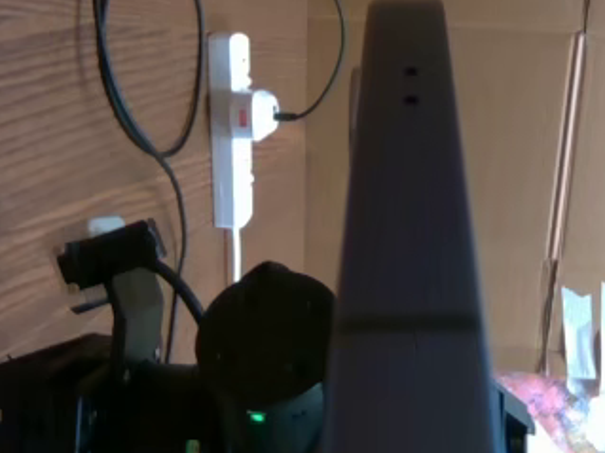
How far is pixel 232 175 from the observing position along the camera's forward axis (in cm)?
67.5

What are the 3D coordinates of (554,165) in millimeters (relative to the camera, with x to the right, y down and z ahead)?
(413, -99, 956)

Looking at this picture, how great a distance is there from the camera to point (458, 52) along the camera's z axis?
950 mm

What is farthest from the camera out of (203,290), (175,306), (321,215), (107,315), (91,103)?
(321,215)

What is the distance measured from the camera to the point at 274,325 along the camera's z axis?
0.24 metres

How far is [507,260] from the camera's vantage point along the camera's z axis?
102.1 cm

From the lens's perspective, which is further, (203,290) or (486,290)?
(486,290)

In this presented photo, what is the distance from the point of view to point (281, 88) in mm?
889

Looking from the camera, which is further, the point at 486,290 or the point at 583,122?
the point at 486,290

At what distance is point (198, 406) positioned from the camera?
0.29 metres

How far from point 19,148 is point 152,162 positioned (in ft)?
0.53

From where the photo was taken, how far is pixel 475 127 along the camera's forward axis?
0.97m

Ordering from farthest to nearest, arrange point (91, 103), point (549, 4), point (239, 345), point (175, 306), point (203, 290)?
point (549, 4)
point (203, 290)
point (175, 306)
point (91, 103)
point (239, 345)

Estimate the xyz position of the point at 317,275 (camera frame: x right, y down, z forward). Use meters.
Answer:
(0.031, 0.087, 1.113)

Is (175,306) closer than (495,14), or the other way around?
(175,306)

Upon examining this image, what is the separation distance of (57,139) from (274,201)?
479 mm

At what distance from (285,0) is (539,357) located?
73.6 cm

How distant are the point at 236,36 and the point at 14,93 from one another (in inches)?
11.62

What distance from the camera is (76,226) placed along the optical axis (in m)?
0.46

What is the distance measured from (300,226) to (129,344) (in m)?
0.76

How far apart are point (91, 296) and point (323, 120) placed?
2.506 feet

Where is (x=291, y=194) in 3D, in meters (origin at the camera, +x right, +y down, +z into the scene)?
(-0.013, -0.050, 0.976)

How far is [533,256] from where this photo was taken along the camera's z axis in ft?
3.31
